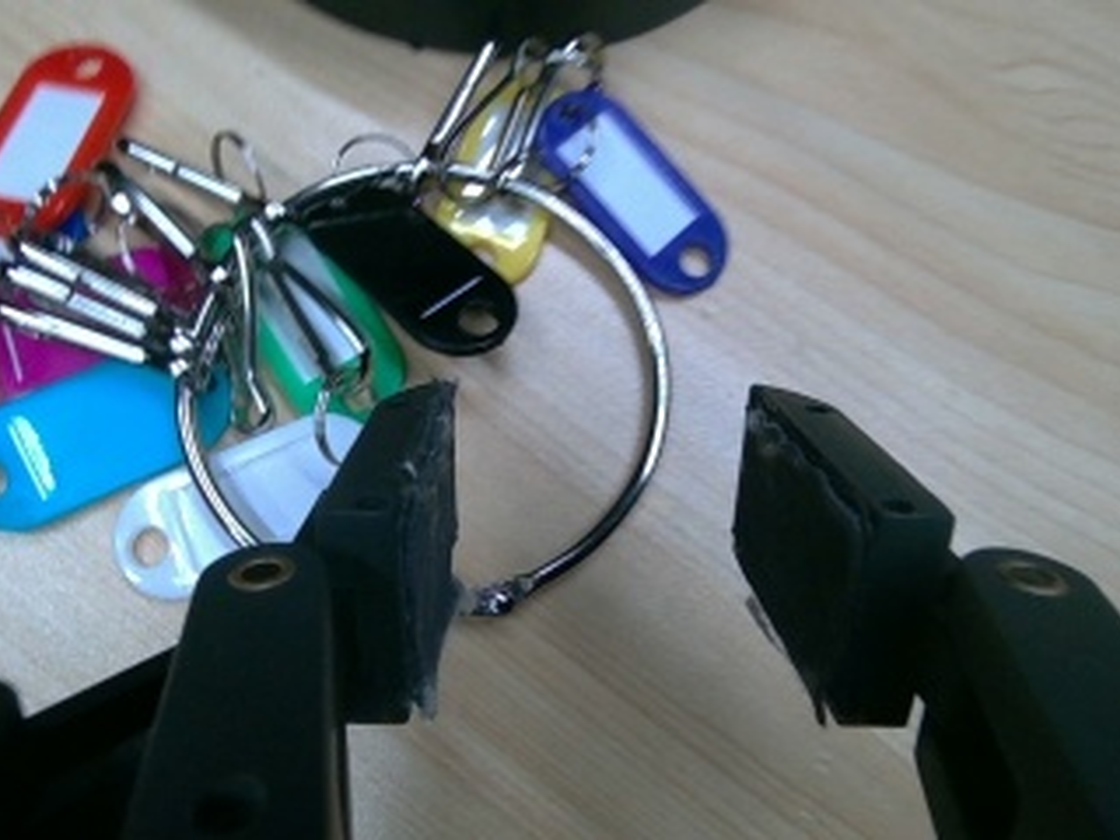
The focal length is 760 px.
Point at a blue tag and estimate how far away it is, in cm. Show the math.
Location: (68, 446)
Opposite edges: (41, 388), (88, 501)
Size in pixels = √((88 − 41)² + (501 − 388)²) = 122 px
Real size ≈ 2.1 cm
Depth = focal length × real size ÷ size in pixels = 760 × 2.1 ÷ 122 = 13.1 cm
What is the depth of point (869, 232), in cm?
16.0
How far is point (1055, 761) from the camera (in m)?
0.05
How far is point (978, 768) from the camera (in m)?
0.06
